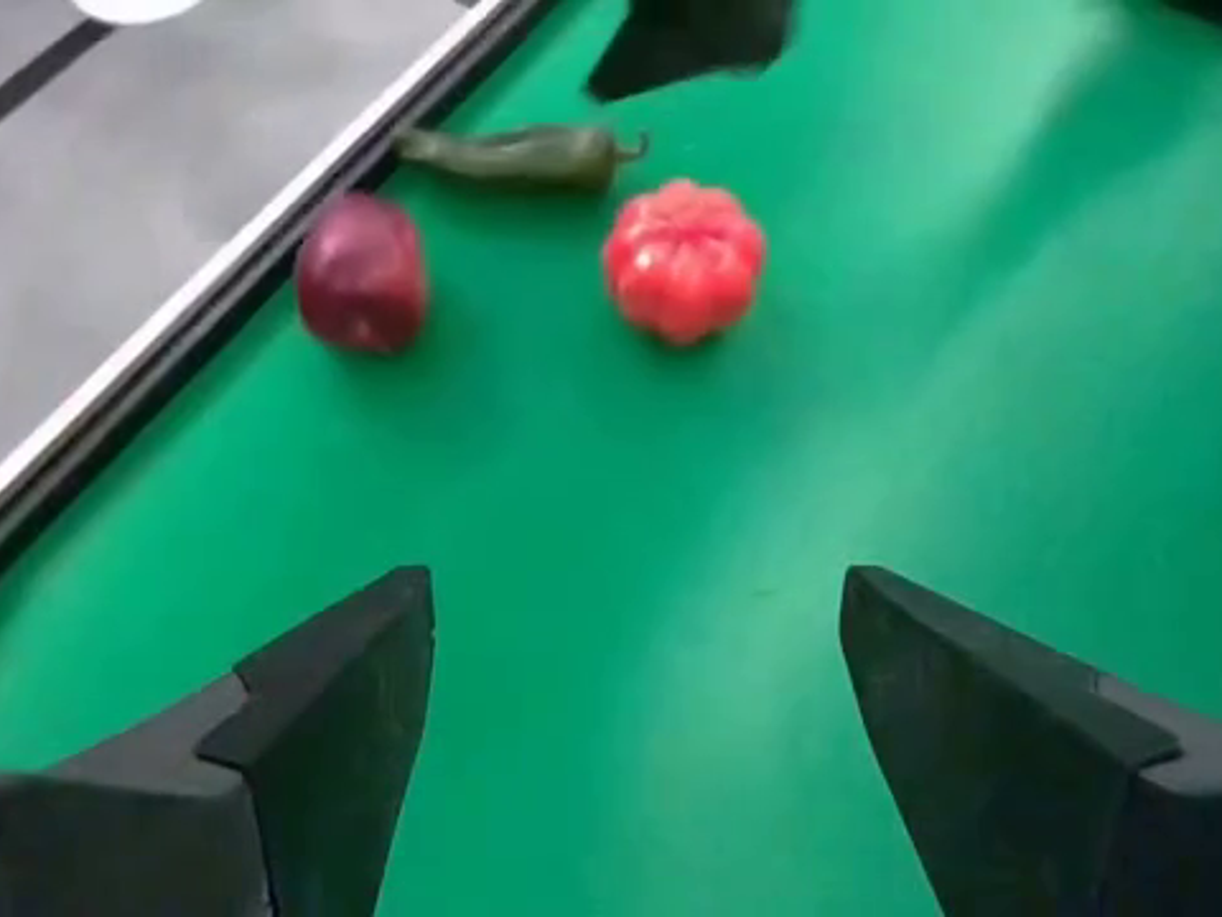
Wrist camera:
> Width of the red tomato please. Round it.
about 8 cm
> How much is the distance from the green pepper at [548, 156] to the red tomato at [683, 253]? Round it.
about 11 cm
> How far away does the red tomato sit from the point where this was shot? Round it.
about 40 cm
